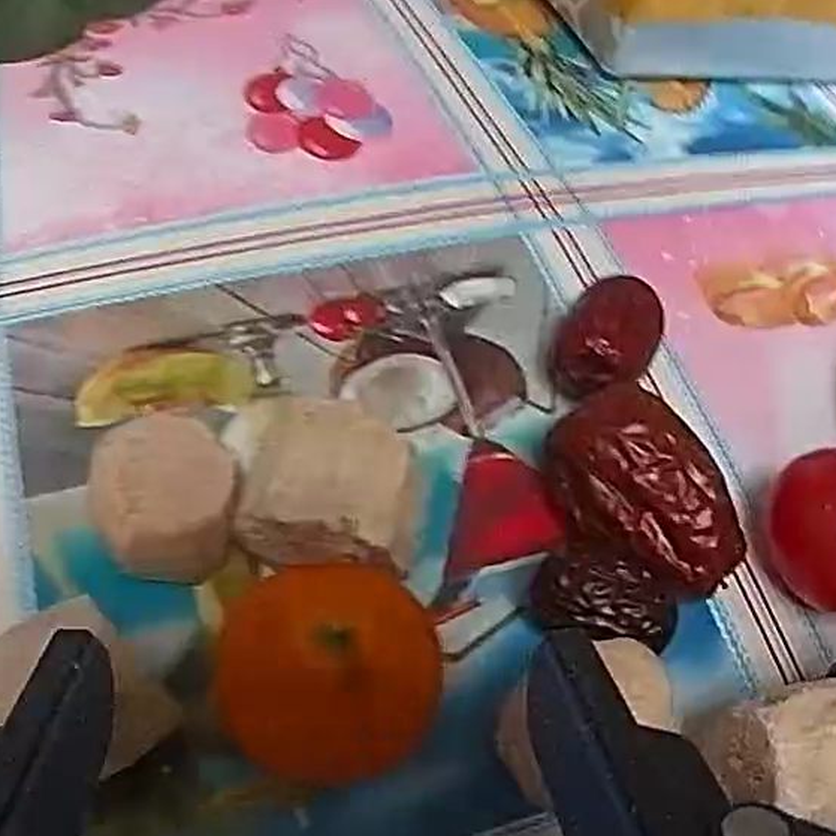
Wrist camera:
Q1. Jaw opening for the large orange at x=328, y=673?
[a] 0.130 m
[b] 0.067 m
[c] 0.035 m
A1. c

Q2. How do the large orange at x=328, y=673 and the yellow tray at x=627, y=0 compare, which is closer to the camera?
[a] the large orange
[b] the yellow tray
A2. a

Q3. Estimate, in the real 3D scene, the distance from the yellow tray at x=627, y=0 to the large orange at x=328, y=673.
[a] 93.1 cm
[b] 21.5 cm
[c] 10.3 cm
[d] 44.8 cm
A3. b

